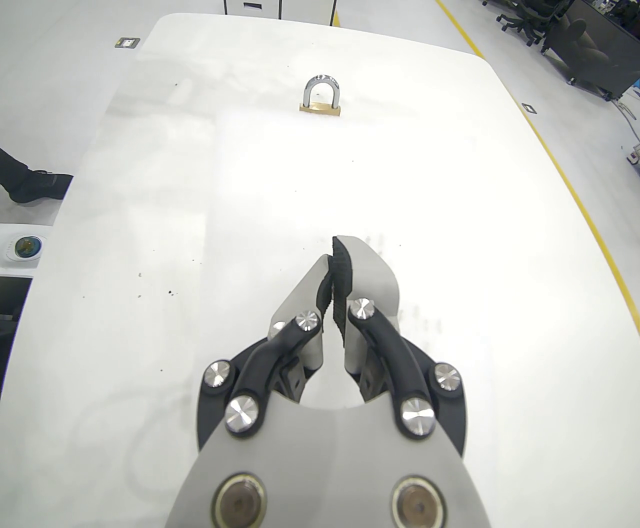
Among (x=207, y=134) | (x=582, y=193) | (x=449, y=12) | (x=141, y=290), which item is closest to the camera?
(x=141, y=290)

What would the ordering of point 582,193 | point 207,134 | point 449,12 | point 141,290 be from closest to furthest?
point 141,290
point 207,134
point 582,193
point 449,12

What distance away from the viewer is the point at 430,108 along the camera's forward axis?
344 millimetres

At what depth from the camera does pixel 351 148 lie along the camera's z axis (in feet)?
0.919

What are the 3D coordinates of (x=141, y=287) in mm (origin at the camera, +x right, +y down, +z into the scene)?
(-143, 29, 182)

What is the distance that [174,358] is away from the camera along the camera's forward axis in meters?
0.163

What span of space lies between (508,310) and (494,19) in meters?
4.734

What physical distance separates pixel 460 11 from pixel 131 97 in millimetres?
4298

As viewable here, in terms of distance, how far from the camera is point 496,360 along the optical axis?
192 millimetres

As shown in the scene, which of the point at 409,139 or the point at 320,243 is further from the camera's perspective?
the point at 409,139

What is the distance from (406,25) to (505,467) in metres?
3.234

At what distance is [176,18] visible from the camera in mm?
374

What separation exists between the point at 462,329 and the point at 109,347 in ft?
0.900

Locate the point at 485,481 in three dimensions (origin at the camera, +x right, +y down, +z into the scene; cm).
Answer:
(11.5, 16.2, 15.2)

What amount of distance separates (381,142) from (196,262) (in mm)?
250

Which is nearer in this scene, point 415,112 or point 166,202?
point 166,202

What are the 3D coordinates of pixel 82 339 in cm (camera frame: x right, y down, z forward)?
(-17.5, 6.5, 16.0)

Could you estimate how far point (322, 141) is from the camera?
27.9 centimetres

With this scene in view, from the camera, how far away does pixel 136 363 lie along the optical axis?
0.158 meters

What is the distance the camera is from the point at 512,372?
0.618 feet

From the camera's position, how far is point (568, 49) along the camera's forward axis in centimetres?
238.2

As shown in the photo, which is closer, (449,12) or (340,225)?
(340,225)

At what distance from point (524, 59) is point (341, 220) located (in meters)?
3.763
